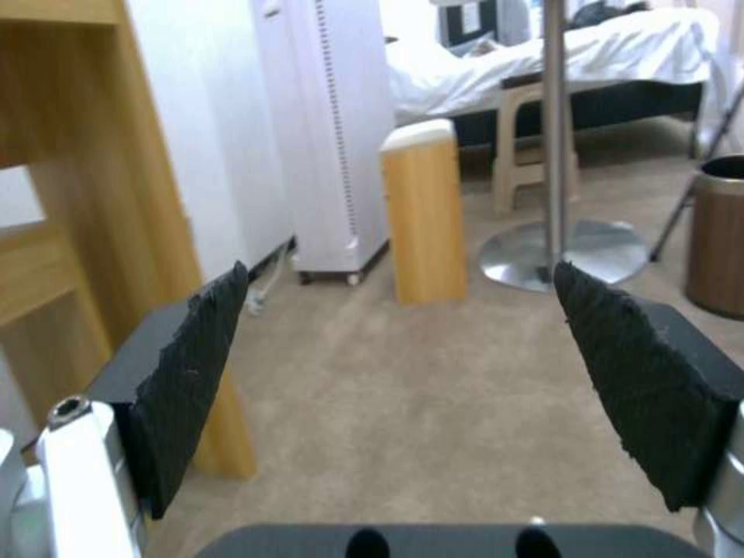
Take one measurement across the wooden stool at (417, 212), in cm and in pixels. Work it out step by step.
Real span ≈ 21.9 cm
Endpoints: (389, 216), (460, 207)
Span in the image = √((460 - 389)² + (216 - 207)²) = 72 px
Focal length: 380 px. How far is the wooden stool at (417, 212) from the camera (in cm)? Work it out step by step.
Depth = focal length · real span / span in the image = 380 · 21.9 / 72 = 115.6 cm
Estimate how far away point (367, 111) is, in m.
1.464
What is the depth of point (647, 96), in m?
1.802
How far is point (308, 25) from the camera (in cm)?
120.5
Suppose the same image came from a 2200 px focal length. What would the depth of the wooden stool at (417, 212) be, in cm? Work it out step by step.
Depth = focal length · real span / span in the image = 2200 · 21.9 / 72 = 669.2 cm
